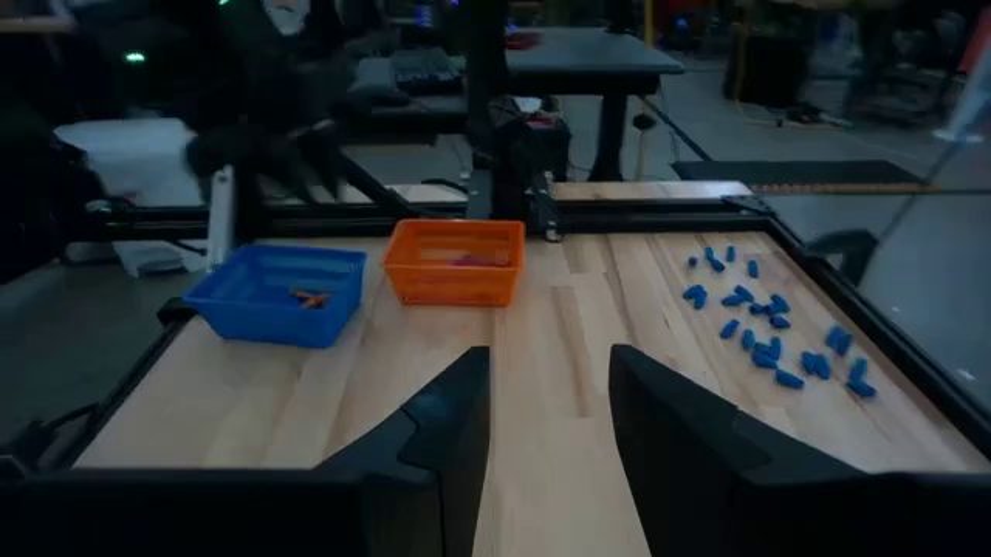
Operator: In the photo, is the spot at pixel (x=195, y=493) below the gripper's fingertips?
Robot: yes
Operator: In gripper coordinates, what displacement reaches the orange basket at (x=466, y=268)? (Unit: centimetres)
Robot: left 4.5 centimetres, down 11.9 centimetres and forward 40.5 centimetres
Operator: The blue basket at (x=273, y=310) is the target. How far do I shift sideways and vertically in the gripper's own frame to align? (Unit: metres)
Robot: left 0.226 metres and down 0.139 metres
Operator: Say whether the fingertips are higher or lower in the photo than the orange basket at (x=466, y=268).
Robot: lower
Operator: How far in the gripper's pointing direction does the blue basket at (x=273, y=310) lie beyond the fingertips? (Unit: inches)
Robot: 13.4 inches
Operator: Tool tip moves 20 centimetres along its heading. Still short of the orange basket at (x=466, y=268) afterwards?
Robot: yes
